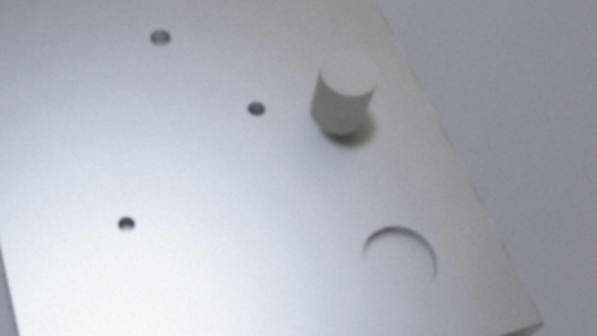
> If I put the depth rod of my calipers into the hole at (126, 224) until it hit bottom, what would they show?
0.6 centimetres
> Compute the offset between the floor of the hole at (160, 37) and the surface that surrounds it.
0.6 centimetres
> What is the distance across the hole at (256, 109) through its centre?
0.6 centimetres
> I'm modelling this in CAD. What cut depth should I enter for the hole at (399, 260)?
0.4 centimetres
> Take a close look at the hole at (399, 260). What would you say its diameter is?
2.3 centimetres
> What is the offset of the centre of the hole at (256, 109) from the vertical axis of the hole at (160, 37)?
4.3 centimetres
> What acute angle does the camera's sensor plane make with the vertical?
60°
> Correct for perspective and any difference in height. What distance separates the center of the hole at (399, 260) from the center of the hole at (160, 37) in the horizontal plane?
10.9 centimetres
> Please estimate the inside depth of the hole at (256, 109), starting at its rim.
0.6 centimetres
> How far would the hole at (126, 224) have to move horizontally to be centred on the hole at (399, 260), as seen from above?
8.3 centimetres
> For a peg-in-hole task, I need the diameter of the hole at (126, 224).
0.6 centimetres
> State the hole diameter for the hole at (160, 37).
0.7 centimetres
